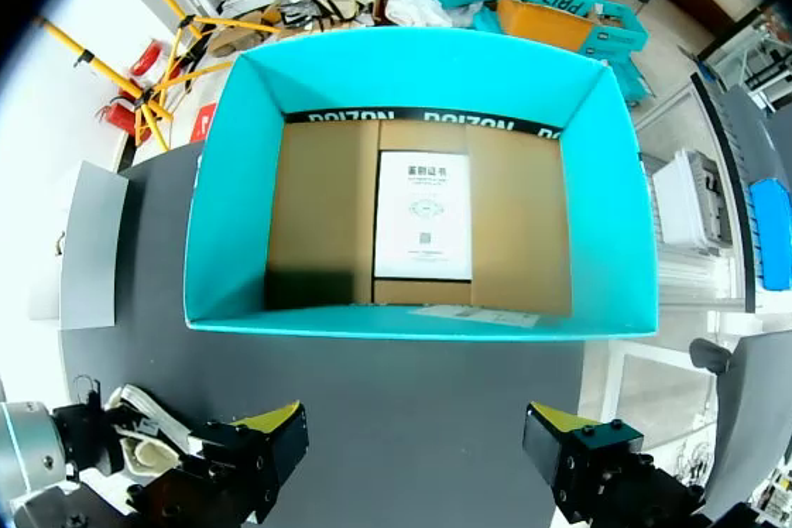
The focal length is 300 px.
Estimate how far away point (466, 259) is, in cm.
34.8
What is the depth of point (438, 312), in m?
0.290
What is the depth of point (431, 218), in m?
0.347
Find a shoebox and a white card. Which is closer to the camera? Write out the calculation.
Shoebox: pixel (235, 198), depth: about 25.1 cm
White card: pixel (420, 218), depth: about 34.7 cm
Comparison: 25.1 < 34.7
Closer to the camera: shoebox
